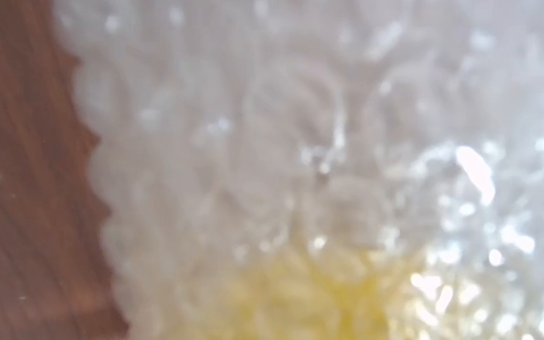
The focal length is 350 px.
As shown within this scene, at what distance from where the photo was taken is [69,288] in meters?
0.117

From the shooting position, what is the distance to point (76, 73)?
107 mm

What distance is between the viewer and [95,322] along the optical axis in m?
0.119

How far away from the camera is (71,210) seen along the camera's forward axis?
113 mm

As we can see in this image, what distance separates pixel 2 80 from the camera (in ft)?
0.351

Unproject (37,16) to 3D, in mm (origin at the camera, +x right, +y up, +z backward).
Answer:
(-54, 34, -105)

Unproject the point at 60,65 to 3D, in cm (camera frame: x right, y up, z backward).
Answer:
(-5.1, 2.4, -10.7)

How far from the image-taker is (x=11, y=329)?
118 mm

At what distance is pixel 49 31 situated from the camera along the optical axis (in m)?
0.105

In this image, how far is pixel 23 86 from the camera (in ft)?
0.352

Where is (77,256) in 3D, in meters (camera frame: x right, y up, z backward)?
(-0.054, -0.024, -0.115)

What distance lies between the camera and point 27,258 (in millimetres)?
115
